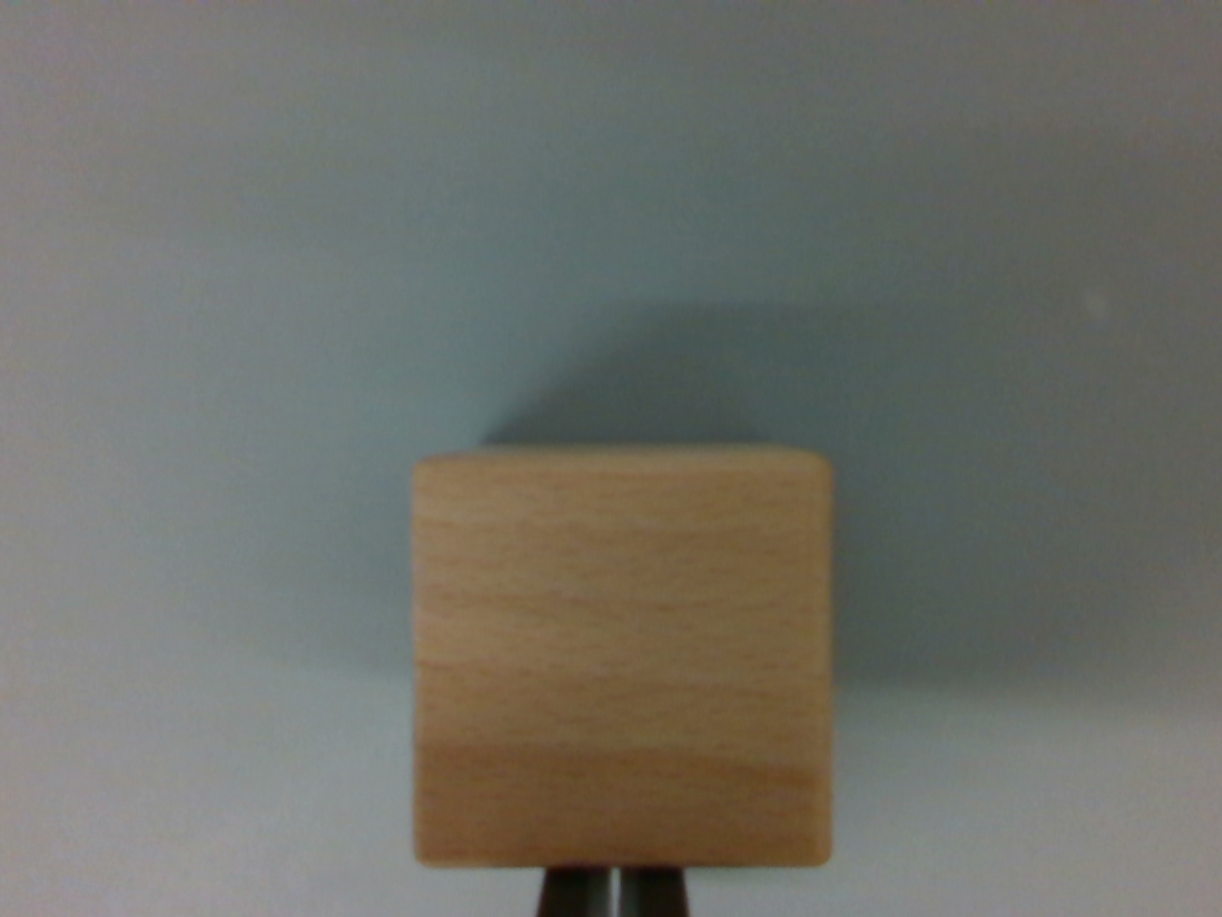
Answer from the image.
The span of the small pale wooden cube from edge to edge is 4 cm.
